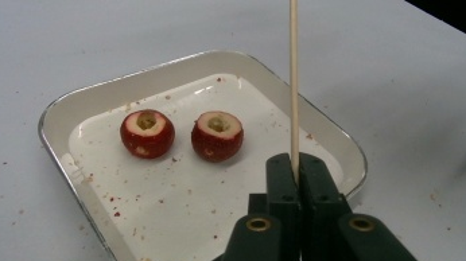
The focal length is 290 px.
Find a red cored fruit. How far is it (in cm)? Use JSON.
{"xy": [146, 129], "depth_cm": 16.7}
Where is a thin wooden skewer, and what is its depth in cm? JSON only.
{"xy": [295, 163], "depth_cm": 9.4}
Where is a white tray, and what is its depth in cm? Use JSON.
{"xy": [164, 205], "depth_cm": 15.6}
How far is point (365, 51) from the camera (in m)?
0.308
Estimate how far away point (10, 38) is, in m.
0.222
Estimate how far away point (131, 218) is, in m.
0.148
